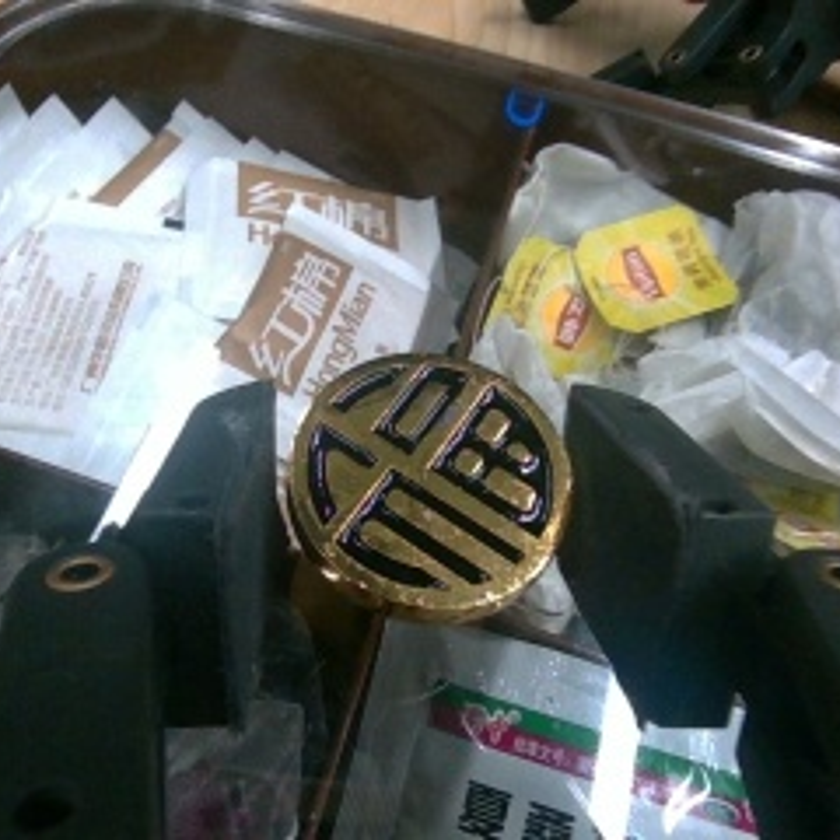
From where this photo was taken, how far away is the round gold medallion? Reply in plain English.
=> Roughly 0.090 m.
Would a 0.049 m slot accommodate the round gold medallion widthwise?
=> yep
